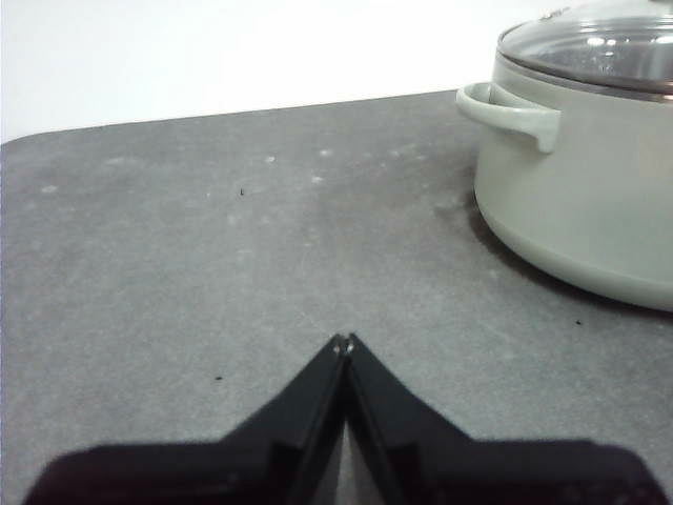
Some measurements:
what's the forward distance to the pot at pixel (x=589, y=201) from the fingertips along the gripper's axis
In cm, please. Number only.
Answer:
15.5
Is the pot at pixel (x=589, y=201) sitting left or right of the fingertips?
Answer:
right
